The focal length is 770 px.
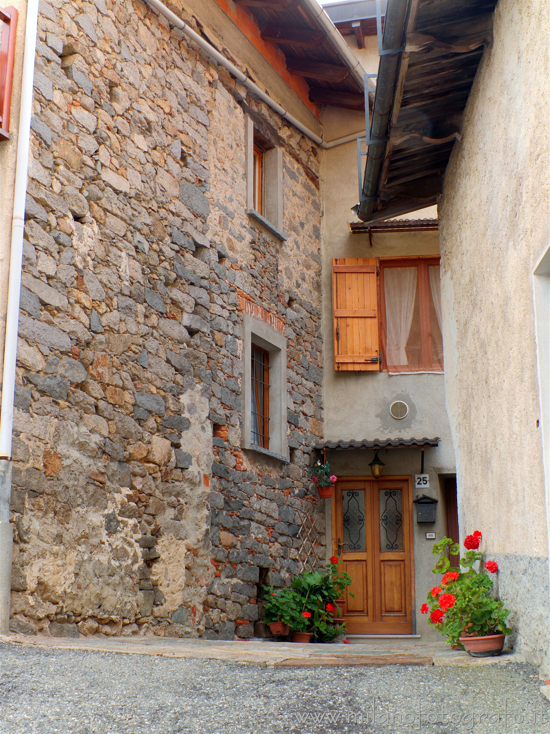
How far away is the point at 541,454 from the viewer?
3395 millimetres

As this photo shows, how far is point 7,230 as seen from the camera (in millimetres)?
4902

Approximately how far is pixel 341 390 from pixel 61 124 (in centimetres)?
504

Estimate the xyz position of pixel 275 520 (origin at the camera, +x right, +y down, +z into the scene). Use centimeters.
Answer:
(1, 157, 787)

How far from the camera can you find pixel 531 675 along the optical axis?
3.29 meters

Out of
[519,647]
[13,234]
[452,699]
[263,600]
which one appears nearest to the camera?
[452,699]

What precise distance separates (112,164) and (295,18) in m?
3.81

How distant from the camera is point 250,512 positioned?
738cm

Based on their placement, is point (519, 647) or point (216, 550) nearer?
point (519, 647)

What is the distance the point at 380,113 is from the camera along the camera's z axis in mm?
4953

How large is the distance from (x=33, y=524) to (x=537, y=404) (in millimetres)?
3068

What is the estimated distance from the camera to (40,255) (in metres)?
5.12

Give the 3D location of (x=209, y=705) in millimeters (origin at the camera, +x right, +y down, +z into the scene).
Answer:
(-255, 1310, 2980)

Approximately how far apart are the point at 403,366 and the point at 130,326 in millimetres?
4386

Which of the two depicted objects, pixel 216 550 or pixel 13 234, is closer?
pixel 13 234

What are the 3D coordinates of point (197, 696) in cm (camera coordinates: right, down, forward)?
(-31, 133, 311)

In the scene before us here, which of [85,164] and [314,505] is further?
[314,505]

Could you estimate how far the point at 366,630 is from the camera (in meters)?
8.67

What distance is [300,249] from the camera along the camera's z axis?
9.38 m

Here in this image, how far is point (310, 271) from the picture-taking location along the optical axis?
9.58m

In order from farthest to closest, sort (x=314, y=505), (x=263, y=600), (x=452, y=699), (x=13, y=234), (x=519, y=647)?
(x=314, y=505) → (x=263, y=600) → (x=13, y=234) → (x=519, y=647) → (x=452, y=699)

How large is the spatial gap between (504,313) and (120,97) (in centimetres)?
379

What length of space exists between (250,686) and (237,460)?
3.99 metres
